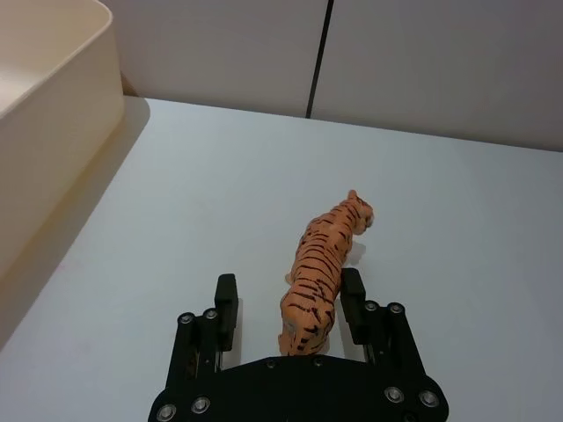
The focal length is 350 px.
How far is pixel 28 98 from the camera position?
16.4cm

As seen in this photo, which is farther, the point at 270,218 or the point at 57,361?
the point at 270,218

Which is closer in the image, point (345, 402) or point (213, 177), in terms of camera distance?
point (345, 402)

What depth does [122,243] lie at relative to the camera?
8.87 inches

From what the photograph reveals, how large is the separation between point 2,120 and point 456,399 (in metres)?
0.272

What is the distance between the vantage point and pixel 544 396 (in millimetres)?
205

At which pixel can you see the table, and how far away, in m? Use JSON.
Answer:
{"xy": [177, 219], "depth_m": 0.242}

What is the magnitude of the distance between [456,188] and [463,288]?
10.1 centimetres

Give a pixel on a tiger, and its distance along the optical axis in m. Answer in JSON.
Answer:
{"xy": [320, 265], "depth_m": 0.161}

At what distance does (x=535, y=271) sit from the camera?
26.3 centimetres

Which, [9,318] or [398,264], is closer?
[9,318]

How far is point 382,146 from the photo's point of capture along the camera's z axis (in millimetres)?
323

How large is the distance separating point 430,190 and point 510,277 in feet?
0.296

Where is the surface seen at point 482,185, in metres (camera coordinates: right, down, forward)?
(0.181, -0.023, 0.312)

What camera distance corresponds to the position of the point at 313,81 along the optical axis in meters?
0.326

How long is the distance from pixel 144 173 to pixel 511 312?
28.3 cm

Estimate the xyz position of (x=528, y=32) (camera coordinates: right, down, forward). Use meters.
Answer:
(0.209, -0.152, 0.293)

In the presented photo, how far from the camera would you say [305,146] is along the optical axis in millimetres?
308

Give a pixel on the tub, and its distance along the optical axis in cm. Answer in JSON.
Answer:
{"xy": [52, 133], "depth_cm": 19.1}

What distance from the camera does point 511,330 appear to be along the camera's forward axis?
0.750 ft
